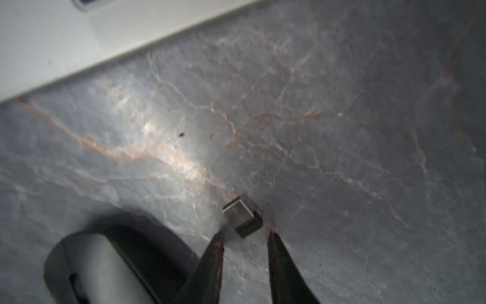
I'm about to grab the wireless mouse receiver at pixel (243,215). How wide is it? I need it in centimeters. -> 1.7 cm.
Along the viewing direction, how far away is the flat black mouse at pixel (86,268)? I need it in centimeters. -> 8.2 cm.
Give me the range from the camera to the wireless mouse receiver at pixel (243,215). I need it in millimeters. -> 91 mm.
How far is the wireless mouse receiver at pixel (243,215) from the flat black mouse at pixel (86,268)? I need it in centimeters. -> 7.9 cm.
